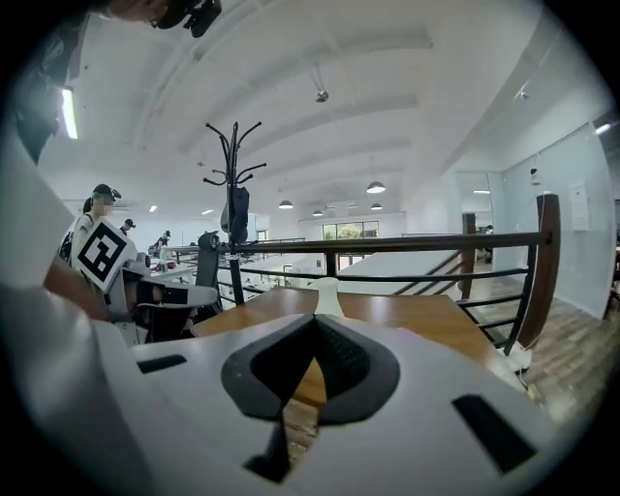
Question: Which is the closer of the two, the surface at column 206, row 145 or the spot at column 328, row 297?
Answer: spot at column 328, row 297

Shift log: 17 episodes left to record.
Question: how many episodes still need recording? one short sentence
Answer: There are 17 episodes left to record.

Question: Now determine: the surface at column 400, row 127 or the surface at column 260, row 320, which is farther from the camera?
Answer: surface at column 400, row 127

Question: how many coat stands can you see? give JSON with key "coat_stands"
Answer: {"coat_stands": 1}

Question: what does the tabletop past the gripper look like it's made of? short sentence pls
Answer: It looks like brown wood or a wood-effect board.

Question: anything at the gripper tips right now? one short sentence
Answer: A pale cream object is right at the tips, but it's not clear whether it's actually gripped.

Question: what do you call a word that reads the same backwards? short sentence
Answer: It's called a palindrome.

